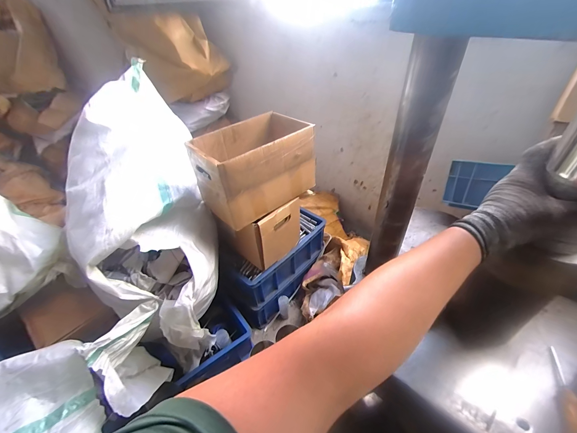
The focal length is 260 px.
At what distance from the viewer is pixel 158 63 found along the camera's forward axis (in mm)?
1104

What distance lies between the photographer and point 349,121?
1111mm

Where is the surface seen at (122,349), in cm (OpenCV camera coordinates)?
(-36.8, 29.6, 58.0)

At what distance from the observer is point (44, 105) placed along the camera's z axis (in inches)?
51.89

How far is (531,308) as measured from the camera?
0.44 meters

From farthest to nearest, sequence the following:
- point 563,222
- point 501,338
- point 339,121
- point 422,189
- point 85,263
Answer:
point 339,121 → point 422,189 → point 85,263 → point 501,338 → point 563,222

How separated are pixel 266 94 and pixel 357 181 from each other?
2.122 ft

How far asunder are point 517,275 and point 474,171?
14.61 inches

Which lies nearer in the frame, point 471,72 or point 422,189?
point 471,72

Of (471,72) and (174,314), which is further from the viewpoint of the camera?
(471,72)

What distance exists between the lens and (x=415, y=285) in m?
0.26

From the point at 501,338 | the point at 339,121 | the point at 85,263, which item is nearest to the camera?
the point at 501,338

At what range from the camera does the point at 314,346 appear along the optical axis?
0.21 m

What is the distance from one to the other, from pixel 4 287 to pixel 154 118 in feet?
2.15

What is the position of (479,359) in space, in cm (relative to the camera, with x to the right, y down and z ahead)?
(36.4, 27.1, 48.2)

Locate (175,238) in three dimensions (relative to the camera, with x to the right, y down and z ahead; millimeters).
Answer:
(-290, 57, 672)

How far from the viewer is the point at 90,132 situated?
2.465 feet

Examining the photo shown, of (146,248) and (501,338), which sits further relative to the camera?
(146,248)

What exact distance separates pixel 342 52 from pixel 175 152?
748 mm

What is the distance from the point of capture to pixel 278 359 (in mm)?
219

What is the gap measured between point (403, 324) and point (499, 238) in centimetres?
18.7

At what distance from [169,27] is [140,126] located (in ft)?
1.60

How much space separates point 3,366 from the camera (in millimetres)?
502
